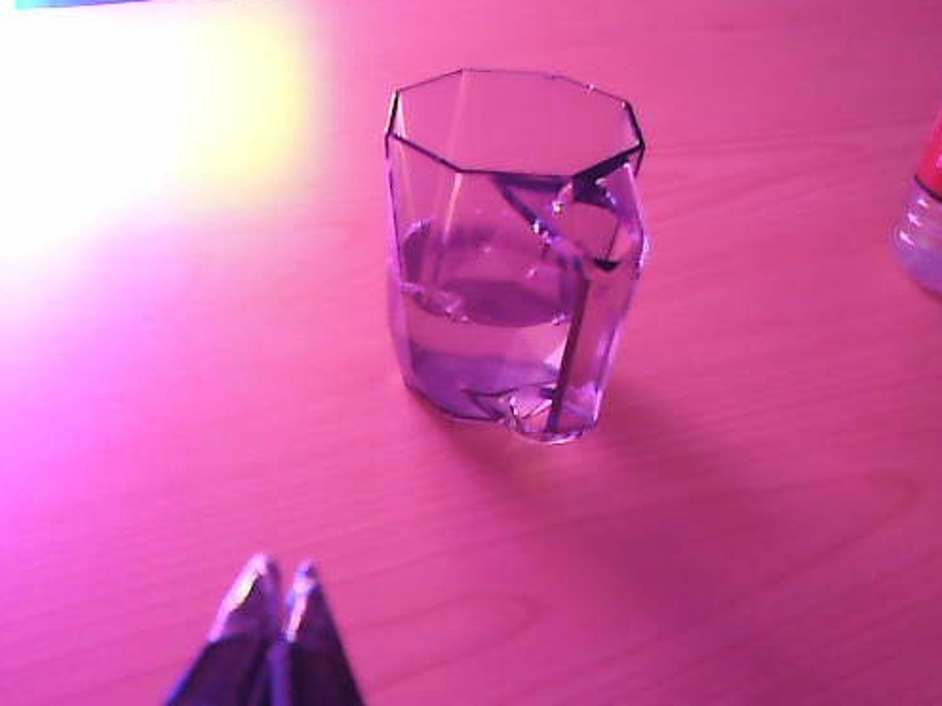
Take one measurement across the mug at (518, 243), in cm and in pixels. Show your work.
Physical span ≈ 12.5 cm
Edge pixels: (514, 71), (523, 437)
Apparent span = √((523 − 514)² + (437 − 71)²) = 366 px
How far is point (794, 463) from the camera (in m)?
0.29
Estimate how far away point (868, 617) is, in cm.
24.2
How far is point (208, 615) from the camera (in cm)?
24.1
